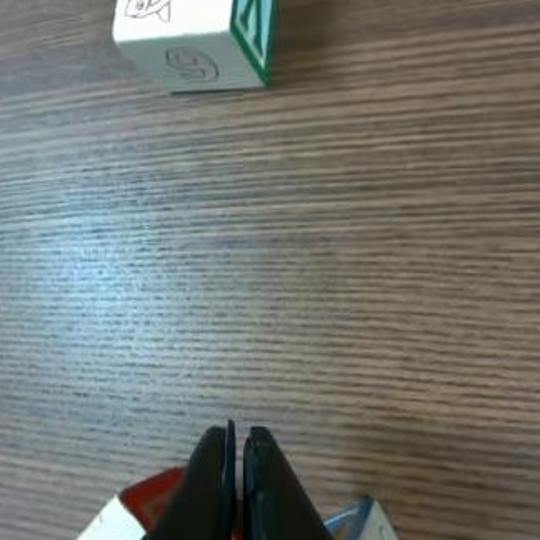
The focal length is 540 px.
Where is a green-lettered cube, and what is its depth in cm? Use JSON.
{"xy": [195, 24], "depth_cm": 12.1}
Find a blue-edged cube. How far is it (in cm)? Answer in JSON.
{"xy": [369, 529], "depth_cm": 10.5}
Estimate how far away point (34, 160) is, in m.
0.169
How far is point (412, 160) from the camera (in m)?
0.131
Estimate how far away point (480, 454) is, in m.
0.116
